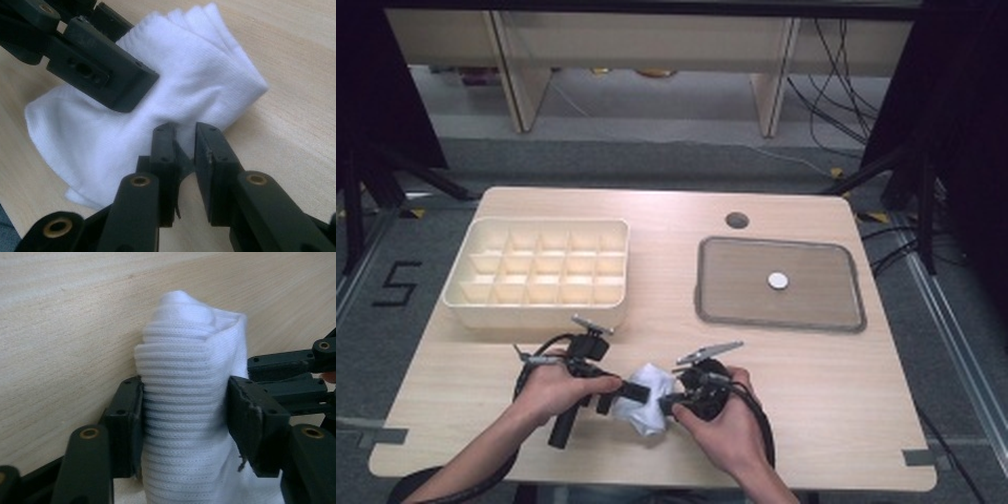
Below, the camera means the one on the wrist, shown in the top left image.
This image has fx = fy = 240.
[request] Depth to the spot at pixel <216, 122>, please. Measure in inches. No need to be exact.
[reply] around 4 in
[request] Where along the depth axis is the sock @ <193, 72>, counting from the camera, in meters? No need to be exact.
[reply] around 0.09 m
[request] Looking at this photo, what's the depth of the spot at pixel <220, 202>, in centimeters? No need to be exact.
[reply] around 7 cm
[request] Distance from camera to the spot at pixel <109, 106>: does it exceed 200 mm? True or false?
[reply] false
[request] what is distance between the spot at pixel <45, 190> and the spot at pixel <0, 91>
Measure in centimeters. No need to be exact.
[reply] around 10 cm
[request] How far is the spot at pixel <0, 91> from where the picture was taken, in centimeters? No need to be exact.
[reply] around 19 cm
